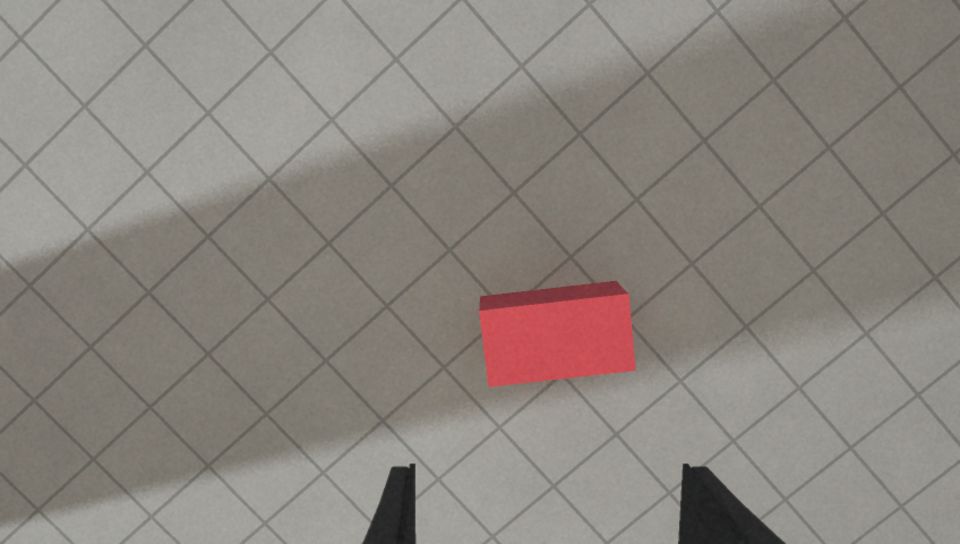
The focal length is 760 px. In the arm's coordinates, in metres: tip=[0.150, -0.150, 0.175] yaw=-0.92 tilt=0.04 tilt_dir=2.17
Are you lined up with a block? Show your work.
Block: at (557, 333)
Spot straight below the gripper: (524, 362)
Gap right in the picture ≈ 0.009 m
Gap up in the picture ≈ 0.009 m
Picture right, in the arm's axes = (cos(yaw), sin(yaw)) = (cos(-0.92), sin(-0.92)) = (0.606, -0.796)
Picture up, in the arm's axes = (-sin(yaw), cos(yaw)) = (0.796, 0.606)
Move = gap right × picture right + gap up × picture up = 0.009 × (0.606, -0.796) + 0.009 × (0.796, 0.606) = (0.013, -0.002) m
New position = tip + move = (0.150, -0.150) + (0.013, -0.002) = (0.163, -0.152) m
Length of the move = √(0.013² + (-0.002)²) = 0.013 m
Lined up (within 0.02 m)? 0.013 < 0.02, so yes
